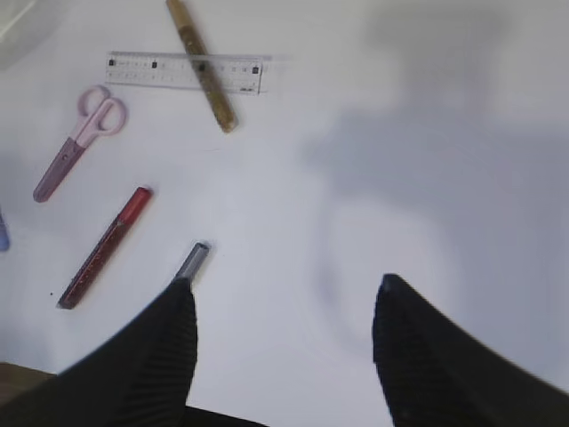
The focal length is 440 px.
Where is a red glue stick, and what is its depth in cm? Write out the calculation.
Location: (106, 247)
Edges: (64, 308), (147, 188)
Size in pixels = √((147 - 64)² + (308 - 188)²) = 146 px
True size ≈ 12.9 cm
Distance from the camera = focal length × true size / size in pixels = 440 × 12.9 / 146 = 38.9 cm
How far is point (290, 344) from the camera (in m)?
0.33
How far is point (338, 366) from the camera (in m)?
0.32
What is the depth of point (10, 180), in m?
0.43
